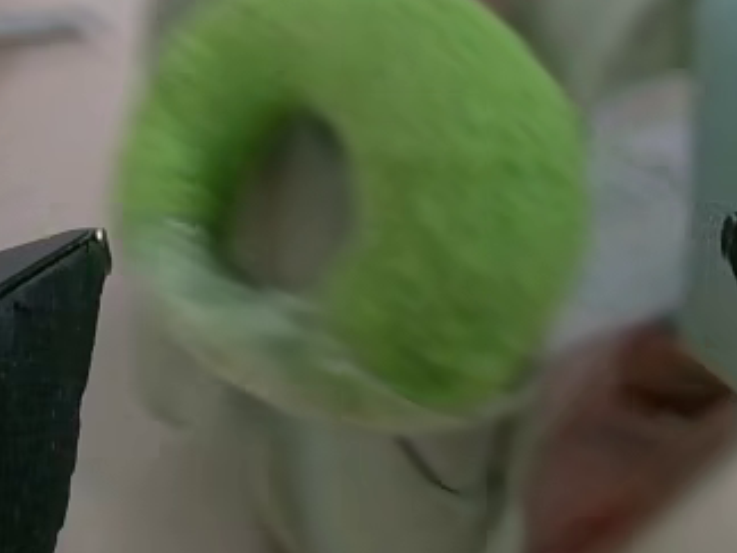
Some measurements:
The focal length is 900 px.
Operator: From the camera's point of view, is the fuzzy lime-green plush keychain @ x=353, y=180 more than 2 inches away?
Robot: Yes.
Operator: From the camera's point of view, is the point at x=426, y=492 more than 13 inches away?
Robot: No.
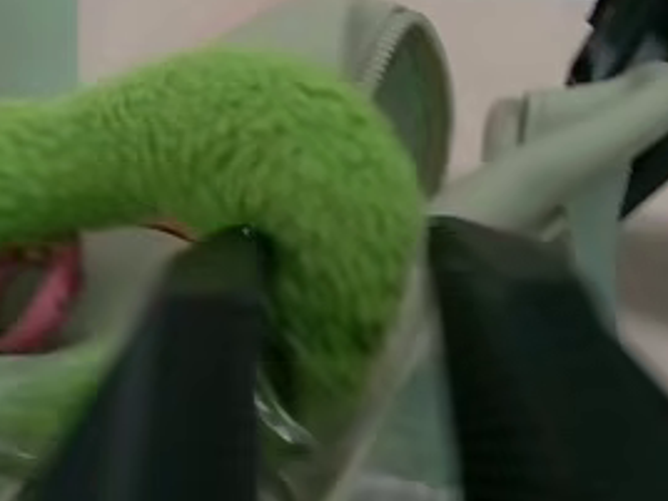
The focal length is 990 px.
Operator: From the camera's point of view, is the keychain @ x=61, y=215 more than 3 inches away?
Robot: Yes.
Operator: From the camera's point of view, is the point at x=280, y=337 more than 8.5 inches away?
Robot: No.
